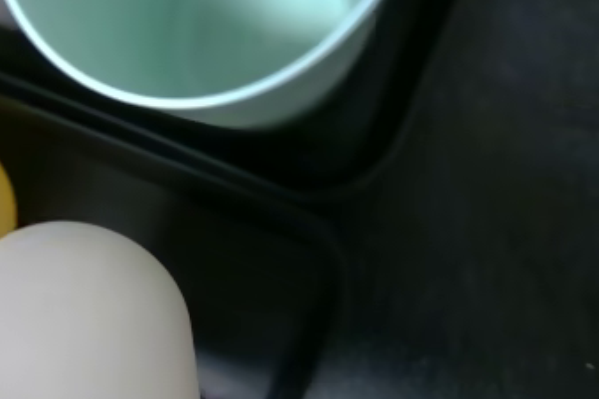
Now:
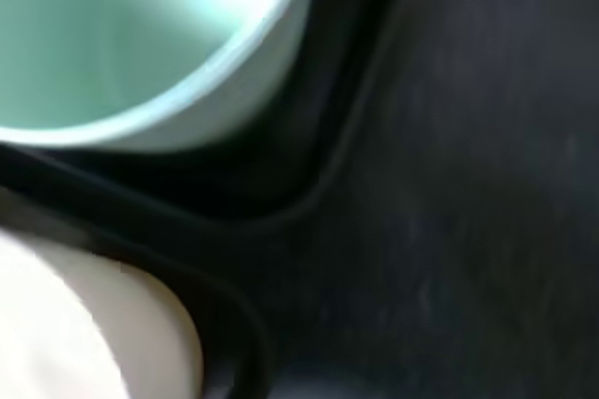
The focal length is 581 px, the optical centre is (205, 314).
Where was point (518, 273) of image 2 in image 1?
[554, 250]
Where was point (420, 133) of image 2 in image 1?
[469, 124]
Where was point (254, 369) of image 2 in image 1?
[313, 332]
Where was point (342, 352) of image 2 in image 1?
[393, 318]
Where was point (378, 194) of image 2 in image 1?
[429, 177]
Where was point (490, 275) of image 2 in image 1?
[528, 251]
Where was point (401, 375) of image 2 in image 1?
[445, 339]
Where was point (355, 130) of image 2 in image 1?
[410, 120]
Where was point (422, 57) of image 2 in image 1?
[472, 57]
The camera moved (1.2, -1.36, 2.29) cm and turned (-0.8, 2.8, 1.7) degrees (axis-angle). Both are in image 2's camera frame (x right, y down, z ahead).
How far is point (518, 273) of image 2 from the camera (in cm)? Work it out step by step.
Same point in image 1: (554, 250)
Lens distortion: small
With the camera's turn undone = (554, 250) rotated by (0.8, -2.8, -1.7) degrees = (515, 234)
Parallax in y = 234 - 273 = -39 px
Pixels from centre = 234 - 314 = -80 px
Depth = (focal length * move down - pixels from centre * move ahead) / parallax = (581 * (-1.36) - (-80) * 2.29) / (-39) = (-790.16 - (-183.2)) / (-39) = -606.96 / (-39) = 15.6 cm
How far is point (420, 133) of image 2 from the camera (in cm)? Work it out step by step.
Same point in image 1: (469, 124)
Lens distortion: small
With the camera's turn undone = (469, 124) rotated by (0.8, -2.8, -1.7) degrees = (431, 112)
Parallax in y = 112 - 133 = -21 px
Pixels from centre = 112 - 314 = -202 px
Depth = (focal length * move down - pixels from centre * move ahead) / parallax = (581 * (-1.36) - (-202) * 2.29) / (-21) = (-790.16 - (-462.58)) / (-21) = -327.58 / (-21) = 15.6 cm
